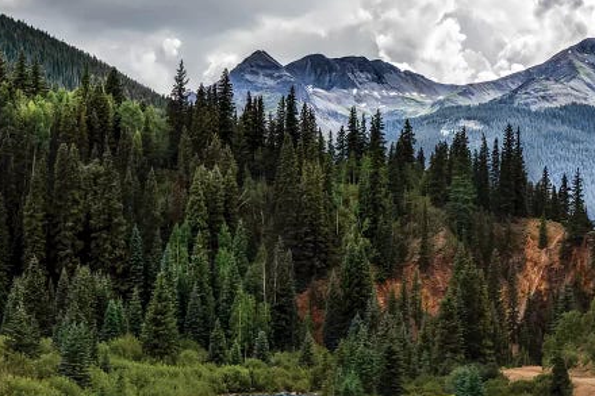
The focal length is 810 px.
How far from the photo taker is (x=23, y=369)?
2147 inches

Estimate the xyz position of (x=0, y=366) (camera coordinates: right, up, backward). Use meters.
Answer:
(-19.32, -11.03, -53.66)

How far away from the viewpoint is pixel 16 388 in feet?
165

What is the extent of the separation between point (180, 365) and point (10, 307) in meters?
16.6

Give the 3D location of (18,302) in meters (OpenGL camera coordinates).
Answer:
(-26.54, -9.93, -78.37)

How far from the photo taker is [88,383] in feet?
190

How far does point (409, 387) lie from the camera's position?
226 ft

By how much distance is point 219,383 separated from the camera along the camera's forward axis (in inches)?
3058

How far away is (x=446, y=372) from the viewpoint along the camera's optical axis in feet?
258

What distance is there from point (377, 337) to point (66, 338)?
30.6 m

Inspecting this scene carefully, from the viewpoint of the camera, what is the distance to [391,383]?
6488cm

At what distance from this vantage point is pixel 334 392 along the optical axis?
63.7 metres

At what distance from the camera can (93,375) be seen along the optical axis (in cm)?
6009

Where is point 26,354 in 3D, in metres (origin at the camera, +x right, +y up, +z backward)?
(-19.18, -11.13, -58.25)

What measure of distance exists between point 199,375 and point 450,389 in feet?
83.7
